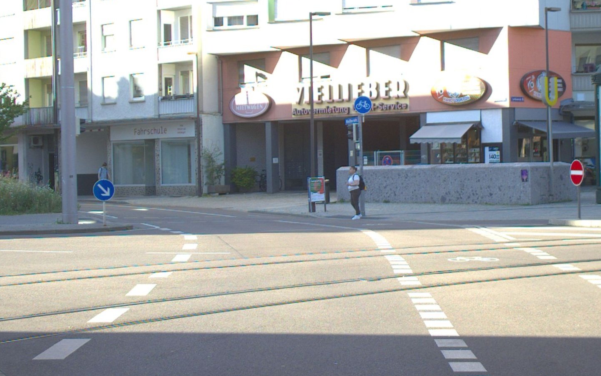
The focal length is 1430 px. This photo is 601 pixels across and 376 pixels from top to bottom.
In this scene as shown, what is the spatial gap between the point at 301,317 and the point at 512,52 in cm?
4652

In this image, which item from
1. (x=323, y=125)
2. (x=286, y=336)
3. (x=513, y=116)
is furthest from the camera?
(x=323, y=125)

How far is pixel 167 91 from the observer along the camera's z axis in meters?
74.3

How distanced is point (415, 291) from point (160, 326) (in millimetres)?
4138

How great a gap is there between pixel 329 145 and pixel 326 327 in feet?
193

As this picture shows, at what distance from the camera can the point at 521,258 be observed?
21453 mm

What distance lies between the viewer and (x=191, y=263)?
2186 cm

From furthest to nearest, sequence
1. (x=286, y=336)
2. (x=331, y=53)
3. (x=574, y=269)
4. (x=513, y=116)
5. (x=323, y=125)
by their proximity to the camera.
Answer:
(x=323, y=125) > (x=331, y=53) > (x=513, y=116) > (x=574, y=269) > (x=286, y=336)

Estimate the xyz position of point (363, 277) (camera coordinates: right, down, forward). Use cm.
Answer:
(83, 117, 1897)

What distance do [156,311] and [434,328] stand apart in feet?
10.3

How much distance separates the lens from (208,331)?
13243mm

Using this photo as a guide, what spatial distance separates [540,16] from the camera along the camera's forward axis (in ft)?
193

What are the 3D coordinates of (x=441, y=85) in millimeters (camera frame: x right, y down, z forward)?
(6118, -4449, 62326)

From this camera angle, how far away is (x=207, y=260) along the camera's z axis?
22727 millimetres

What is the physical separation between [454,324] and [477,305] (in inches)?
63.4

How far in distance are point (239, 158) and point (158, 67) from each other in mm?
7242

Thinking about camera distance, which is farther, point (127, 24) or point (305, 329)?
point (127, 24)

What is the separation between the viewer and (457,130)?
60562 mm

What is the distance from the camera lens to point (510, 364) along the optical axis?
10985 mm

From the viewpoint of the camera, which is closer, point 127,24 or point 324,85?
point 324,85

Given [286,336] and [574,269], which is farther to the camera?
[574,269]

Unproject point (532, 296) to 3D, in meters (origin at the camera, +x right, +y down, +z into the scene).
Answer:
(2.59, 1.21, 15.99)

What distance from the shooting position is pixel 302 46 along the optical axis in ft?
225
